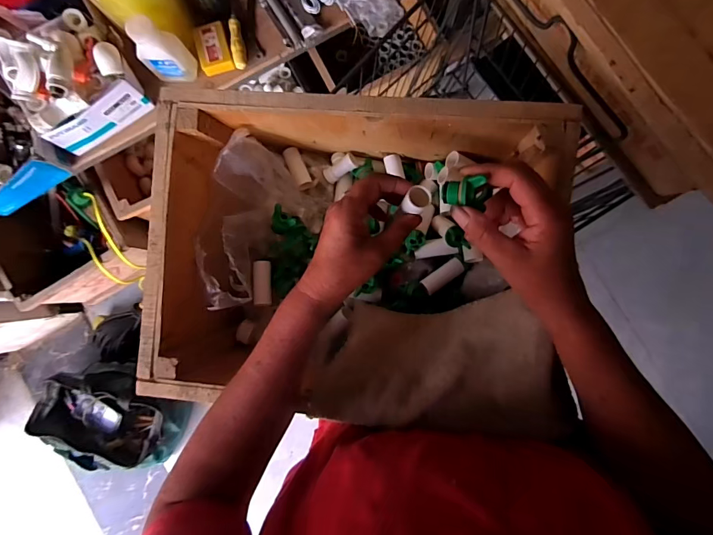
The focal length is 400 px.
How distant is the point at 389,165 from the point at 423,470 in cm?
37.8

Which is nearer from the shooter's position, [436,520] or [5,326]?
[436,520]

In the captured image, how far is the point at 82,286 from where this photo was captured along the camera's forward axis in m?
1.167

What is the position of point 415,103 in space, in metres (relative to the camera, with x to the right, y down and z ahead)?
(0.055, -0.152, 0.360)

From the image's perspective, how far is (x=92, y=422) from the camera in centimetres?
129.2

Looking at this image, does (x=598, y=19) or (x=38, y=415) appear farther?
(x=38, y=415)

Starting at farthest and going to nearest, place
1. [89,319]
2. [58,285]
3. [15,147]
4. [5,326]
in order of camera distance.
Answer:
1. [89,319]
2. [5,326]
3. [58,285]
4. [15,147]

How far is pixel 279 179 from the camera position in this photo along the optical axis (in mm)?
556

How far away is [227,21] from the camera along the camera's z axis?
86.0 cm

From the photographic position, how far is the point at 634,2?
542 millimetres

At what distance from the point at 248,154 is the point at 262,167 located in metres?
0.042

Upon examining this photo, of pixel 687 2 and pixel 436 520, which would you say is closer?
pixel 436 520

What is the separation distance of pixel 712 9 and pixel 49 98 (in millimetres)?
1086

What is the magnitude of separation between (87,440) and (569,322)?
1504 mm

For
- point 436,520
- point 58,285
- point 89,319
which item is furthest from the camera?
point 89,319

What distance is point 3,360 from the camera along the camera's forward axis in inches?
56.60

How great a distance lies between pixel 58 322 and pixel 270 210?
1313 millimetres

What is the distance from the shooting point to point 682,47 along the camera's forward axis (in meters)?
0.510

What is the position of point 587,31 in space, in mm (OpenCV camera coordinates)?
(219, -223, 355)

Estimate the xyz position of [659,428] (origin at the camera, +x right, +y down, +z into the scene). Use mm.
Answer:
(234, 124, 296)

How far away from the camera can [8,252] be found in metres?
1.107

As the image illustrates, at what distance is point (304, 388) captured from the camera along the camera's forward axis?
0.403m

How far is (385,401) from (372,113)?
0.274 meters
